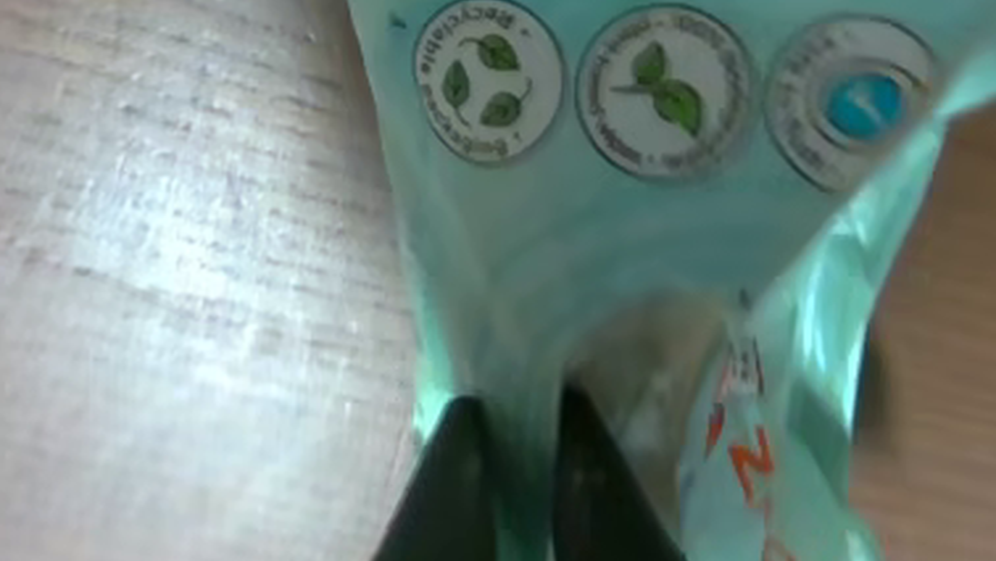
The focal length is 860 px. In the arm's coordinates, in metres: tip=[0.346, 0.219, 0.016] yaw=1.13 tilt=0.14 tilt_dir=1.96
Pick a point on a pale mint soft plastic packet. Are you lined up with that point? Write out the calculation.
Pale mint soft plastic packet: at (696, 11)
Spot straight below the gripper: (484, 339)
Offset right in the picture ≈ 0.020 m
Offset up in the picture ≈ 0.049 m
Picture right, in the arm's axes = (cos(yaw), sin(yaw)) = (cos(1.13), sin(1.13)) = (0.427, 0.904)
Picture up, in the arm's axes = (-sin(yaw), cos(yaw)) = (-0.904, 0.427)
Move = offset right * picture right + offset up * picture up = 0.020 * (0.427, 0.904) + 0.049 * (-0.904, 0.427) = (-0.036, 0.039) m
Goal = tip + move = (0.346, 0.219) + (-0.036, 0.039) = (0.310, 0.258) m
Length of the move = sqrt((-0.036)^2 + 0.039^2) = 0.053 m
Lined up (within 0.02 m)? 0.053 >= 0.02, so no
